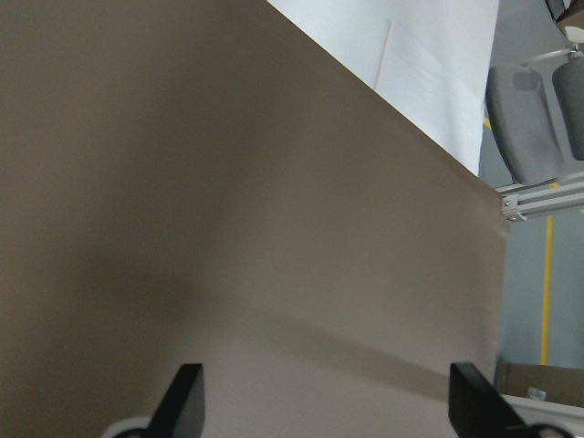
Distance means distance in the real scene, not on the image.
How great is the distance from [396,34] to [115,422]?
2.148ft

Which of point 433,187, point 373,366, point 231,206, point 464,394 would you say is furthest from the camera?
point 433,187

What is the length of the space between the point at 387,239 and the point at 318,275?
0.403ft

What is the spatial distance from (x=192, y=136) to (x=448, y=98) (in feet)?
1.690

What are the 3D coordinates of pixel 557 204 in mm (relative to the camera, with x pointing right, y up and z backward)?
(380, 18, -607)

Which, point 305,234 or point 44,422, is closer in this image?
point 44,422

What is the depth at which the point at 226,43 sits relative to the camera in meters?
0.427

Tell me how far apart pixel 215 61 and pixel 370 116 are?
0.719 ft

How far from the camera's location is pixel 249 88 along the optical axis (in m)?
0.436

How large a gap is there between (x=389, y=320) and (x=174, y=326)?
27.0 centimetres

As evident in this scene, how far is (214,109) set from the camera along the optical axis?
0.409 metres

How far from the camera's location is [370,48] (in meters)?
0.633

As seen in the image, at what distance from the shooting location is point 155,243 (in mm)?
359

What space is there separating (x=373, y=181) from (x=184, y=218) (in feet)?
0.836

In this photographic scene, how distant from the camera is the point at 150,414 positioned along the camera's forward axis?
1.117 ft

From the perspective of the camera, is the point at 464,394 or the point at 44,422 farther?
the point at 44,422

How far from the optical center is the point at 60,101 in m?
0.329

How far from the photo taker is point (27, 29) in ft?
1.057

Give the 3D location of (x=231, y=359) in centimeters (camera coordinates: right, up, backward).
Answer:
(-5.7, -13.0, -38.7)

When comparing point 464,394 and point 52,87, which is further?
point 52,87

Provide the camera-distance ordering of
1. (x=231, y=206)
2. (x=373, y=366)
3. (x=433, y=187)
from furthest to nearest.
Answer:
(x=433, y=187) → (x=373, y=366) → (x=231, y=206)

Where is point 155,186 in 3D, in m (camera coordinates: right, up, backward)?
(-0.119, 0.027, -0.365)

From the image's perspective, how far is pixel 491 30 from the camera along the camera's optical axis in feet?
2.948
